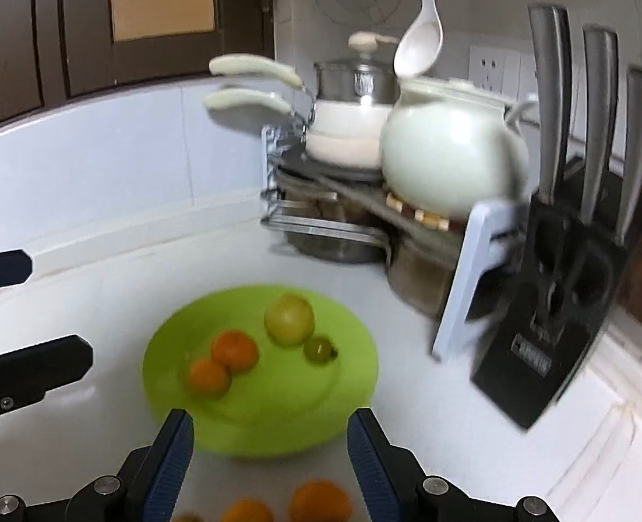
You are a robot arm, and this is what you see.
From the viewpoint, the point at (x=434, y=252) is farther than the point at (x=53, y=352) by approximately 0.283 m.
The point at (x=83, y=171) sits 0.442 m from the camera.
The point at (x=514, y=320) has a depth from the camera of 0.284 m.
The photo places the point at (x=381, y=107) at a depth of 0.419 m.
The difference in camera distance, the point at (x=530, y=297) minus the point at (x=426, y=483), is 0.198 m.
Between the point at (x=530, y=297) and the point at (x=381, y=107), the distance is 0.282 m.
